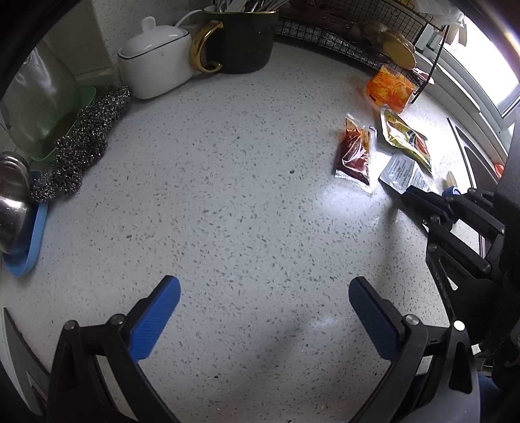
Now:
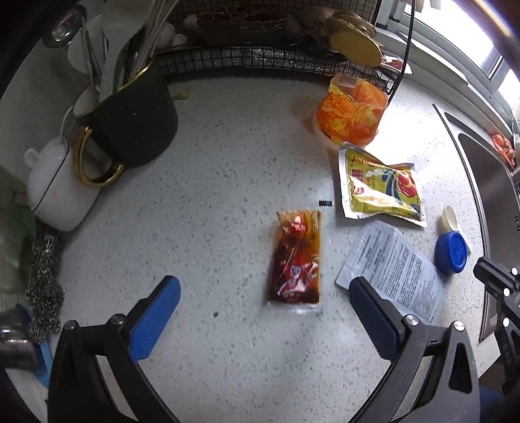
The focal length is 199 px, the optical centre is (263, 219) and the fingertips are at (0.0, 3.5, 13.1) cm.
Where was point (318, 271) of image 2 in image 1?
[369, 164]
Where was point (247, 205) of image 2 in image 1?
[321, 115]
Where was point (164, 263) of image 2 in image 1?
[251, 129]
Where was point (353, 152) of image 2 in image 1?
[389, 112]
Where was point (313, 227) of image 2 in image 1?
[364, 139]
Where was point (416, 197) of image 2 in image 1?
[428, 155]
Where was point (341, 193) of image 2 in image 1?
[382, 128]
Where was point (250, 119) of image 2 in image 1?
[321, 75]
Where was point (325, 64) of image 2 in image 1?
[375, 60]
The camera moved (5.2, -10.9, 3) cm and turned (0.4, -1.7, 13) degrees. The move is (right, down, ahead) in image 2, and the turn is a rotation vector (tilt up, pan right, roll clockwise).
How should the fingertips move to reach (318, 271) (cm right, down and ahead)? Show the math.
Match in image 1: (369, 164)
Lens distortion: too large to triangulate
Estimated depth ≈ 13.1 cm
Right of the camera ≈ 3.8 cm
Down from the camera ≈ 3.6 cm
From the fingertips = (right, down, depth) − fingertips = (3.8, 3.6, 13.1) − (0.0, 3.5, 13.1) = (3.8, 0.1, 0.0) cm
If I closed now, would that point be between the fingertips? maybe
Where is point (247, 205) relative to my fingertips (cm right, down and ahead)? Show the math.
Match in image 1: (321, 115)
Lens distortion: too large to triangulate
Estimated depth ≈ 15.1 cm
Right of the camera = (x − centre x) × depth / focal length = (247 − 263) × 15.1 / 199 = -1.2 cm
Down from the camera = (y − centre y) × depth / focal length = (205 − 219) × 15.1 / 199 = -1.1 cm
From the fingertips = (right, down, depth) − fingertips = (-1.2, -1.1, 15.1) − (0.0, 3.5, 13.1) = (-1.2, -4.6, 2.0) cm
If I closed now, would that point be between the fingertips? no
